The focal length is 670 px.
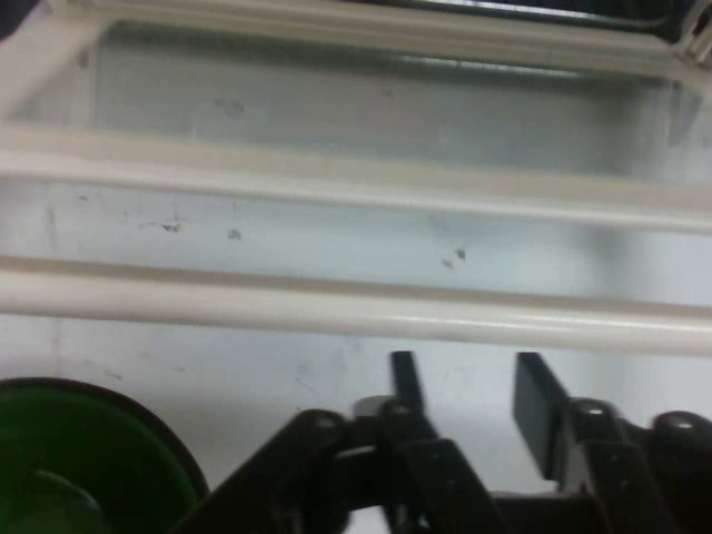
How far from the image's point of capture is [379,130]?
16.58 inches

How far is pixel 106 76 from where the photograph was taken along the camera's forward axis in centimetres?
40.8

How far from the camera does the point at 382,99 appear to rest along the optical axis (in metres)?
0.424

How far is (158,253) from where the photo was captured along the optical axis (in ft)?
1.331

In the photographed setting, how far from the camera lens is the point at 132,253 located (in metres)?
0.405

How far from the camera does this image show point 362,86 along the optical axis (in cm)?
42.3

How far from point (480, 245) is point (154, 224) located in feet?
0.655

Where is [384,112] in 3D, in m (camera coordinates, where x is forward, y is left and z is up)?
(0.423, -0.017, 0.096)

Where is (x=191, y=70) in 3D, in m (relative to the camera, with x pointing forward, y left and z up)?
(0.413, 0.100, 0.119)

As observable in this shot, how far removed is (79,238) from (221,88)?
0.124 m

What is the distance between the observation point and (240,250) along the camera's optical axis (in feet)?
1.342

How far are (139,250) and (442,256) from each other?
18.4 cm

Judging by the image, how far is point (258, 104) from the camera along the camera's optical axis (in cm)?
41.5

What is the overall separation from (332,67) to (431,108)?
0.067 m
